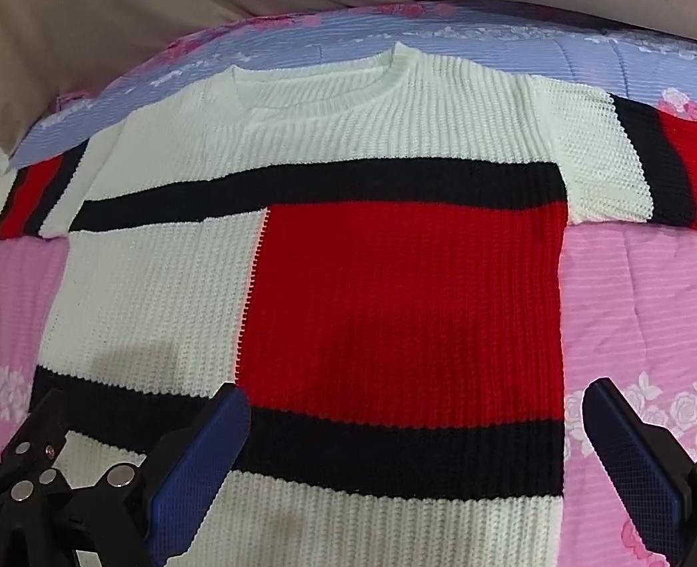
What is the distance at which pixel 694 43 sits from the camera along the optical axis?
34.8 centimetres

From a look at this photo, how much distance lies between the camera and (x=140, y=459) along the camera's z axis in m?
0.255

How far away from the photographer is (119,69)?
58.9 centimetres

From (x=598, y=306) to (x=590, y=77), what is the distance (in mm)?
272

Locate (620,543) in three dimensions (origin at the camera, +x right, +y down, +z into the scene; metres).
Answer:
(0.159, 0.166, 0.176)

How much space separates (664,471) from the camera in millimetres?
60

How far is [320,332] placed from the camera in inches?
10.80

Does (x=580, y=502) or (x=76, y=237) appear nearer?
(x=580, y=502)

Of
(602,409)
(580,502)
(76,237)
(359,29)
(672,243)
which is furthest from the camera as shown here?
(359,29)

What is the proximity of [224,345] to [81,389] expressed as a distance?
0.476 ft

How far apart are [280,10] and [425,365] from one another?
1.868 ft

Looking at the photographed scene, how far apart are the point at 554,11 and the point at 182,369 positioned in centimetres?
60.6

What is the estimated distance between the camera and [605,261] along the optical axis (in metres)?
0.263

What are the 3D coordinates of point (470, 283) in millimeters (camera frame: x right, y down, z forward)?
(82, 0, 269)

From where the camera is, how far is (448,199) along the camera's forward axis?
0.304 meters

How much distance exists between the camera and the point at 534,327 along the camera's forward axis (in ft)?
0.793

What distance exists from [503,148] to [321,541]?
0.322 m

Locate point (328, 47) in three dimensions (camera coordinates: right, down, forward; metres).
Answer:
(-0.033, -0.278, 0.435)

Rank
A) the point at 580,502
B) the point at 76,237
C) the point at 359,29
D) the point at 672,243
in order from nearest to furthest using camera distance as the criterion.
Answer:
the point at 580,502 → the point at 672,243 → the point at 76,237 → the point at 359,29

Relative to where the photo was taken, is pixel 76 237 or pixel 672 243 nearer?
pixel 672 243

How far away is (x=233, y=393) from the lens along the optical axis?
109mm

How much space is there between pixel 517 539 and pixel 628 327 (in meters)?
0.162

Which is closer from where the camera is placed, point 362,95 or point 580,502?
point 580,502
